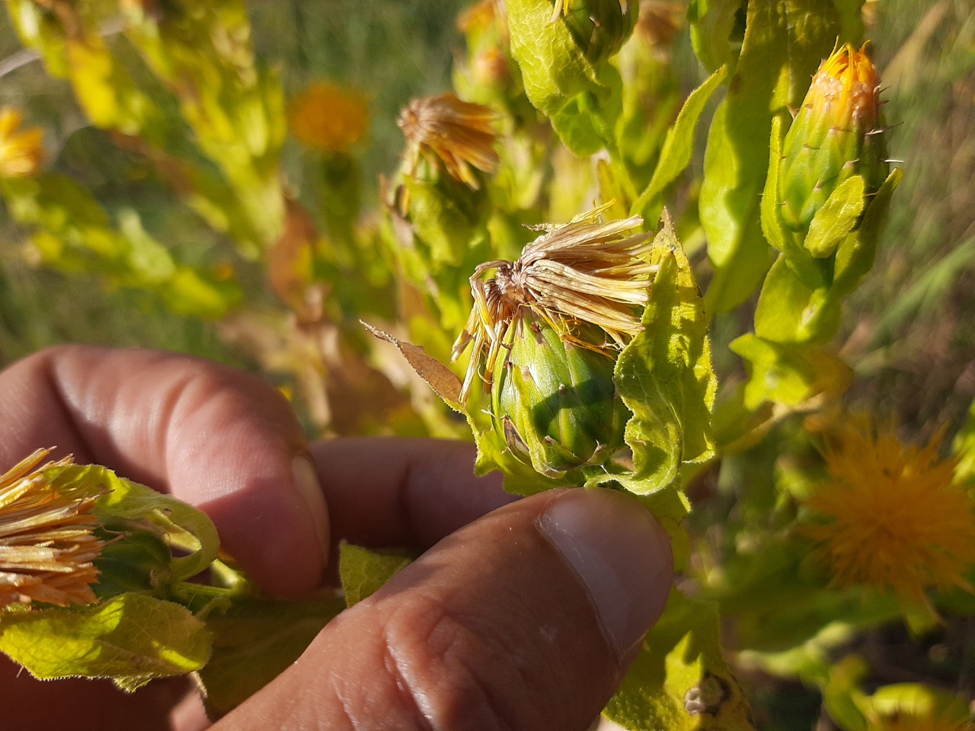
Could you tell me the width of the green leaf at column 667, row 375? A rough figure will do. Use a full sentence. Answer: To fit around the green leaf at column 667, row 375, the fingers should spread 1 cm.
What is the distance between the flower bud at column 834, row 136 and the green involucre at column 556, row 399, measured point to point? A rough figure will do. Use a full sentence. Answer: Measured point to point, the flower bud at column 834, row 136 and the green involucre at column 556, row 399 are 5 cm apart.
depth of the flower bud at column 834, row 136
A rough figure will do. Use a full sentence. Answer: Relative to the camera, the flower bud at column 834, row 136 sits at a depth of 13 cm.
